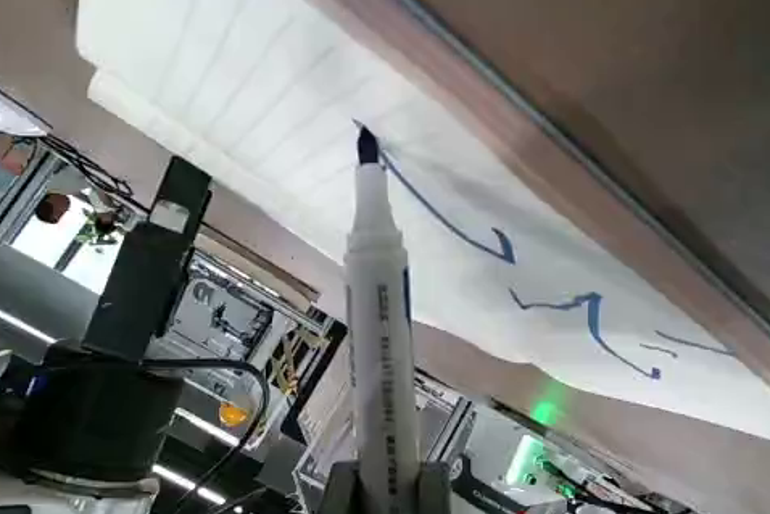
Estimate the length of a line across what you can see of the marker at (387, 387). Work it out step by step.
Real size ≈ 1.3 cm
Endpoints: (353, 389), (413, 386)
Size in the image = √((413 - 353)² + (389 - 386)²) = 60 px
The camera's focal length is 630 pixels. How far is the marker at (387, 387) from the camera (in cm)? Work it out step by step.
Depth = focal length × real size / size in the image = 630 × 1.3 / 60 = 13.7 cm
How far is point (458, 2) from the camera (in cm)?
8.8
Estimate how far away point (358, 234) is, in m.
0.13
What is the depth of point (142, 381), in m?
0.32
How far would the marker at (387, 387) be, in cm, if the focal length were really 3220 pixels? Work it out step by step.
Depth = focal length × real size / size in the image = 3220 × 1.3 / 60 = 69.8 cm
